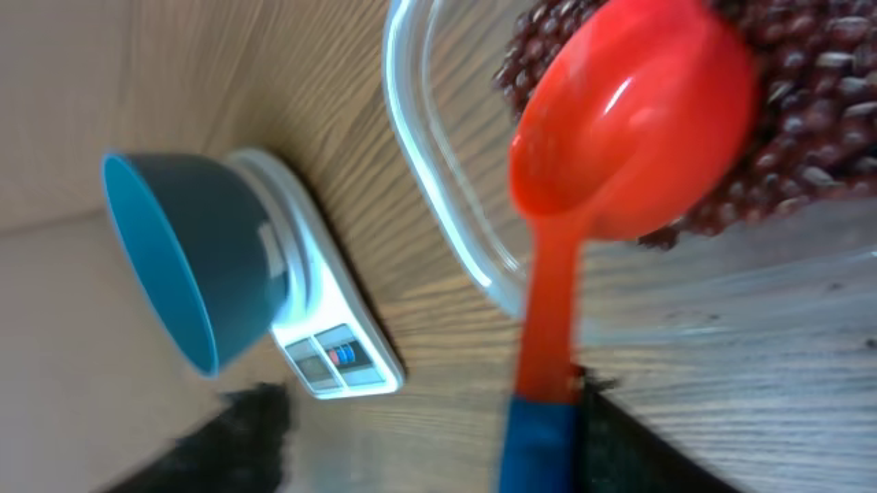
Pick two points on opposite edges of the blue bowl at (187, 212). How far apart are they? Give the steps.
Physical size ≈ 13.6 cm
Edges: (156, 154), (251, 345)
Size in the image = √((251 − 156)² + (345 − 154)²) = 213 px
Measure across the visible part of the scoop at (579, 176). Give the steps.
Physical size ≈ 4.4 cm
Edges: (517, 134), (655, 228)
Size in the image = √((655 − 517)² + (228 − 134)²) = 167 px
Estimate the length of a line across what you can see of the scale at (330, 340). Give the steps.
Physical size ≈ 21.0 cm
Edges: (232, 155), (360, 395)
Size in the image = √((360 − 232)² + (395 − 155)²) = 272 px
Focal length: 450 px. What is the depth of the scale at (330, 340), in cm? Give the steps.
Distance = focal length × physical size / size in the image = 450 × 21.0 / 272 = 34.7 cm
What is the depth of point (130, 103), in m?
0.555
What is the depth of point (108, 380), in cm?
90.7
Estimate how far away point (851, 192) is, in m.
0.099
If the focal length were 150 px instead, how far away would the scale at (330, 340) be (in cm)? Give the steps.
Distance = focal length × physical size / size in the image = 150 × 21.0 / 272 = 11.6 cm
